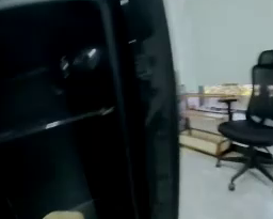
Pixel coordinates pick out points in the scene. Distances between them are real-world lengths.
(1) How long would a straight line from point (207, 203) to point (224, 175) be? Tell me briefly.
Solution: 0.45 m or so.
(2) Quick one: point (180, 26) or point (207, 203), which is farther out from the camera? Tell me briefly.
Solution: Point (180, 26), by depth.
(3) What distance separates point (217, 161) from the camera? Tell me briefly.
Solution: 1.69 m or so.
(4) Relative to the camera, is point (213, 203) farther off than point (224, 175)? Reply YES or NO.
Solution: NO.
